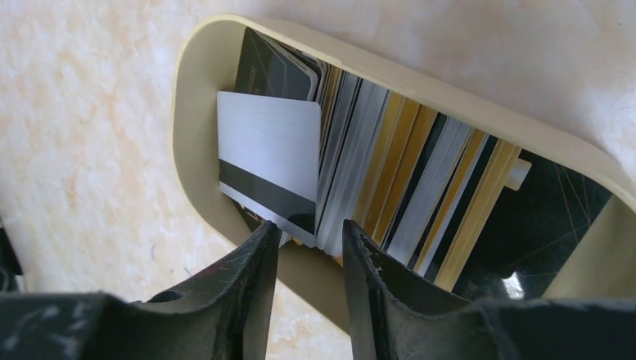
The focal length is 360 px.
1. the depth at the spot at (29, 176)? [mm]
449 millimeters.
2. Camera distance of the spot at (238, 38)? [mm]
155 millimeters.
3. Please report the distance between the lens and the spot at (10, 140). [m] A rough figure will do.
0.45 meters.
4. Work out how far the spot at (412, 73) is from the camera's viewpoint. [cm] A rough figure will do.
13 centimeters.
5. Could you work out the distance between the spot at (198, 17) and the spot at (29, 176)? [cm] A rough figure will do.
40 centimeters.
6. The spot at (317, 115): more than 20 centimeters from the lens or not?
No.
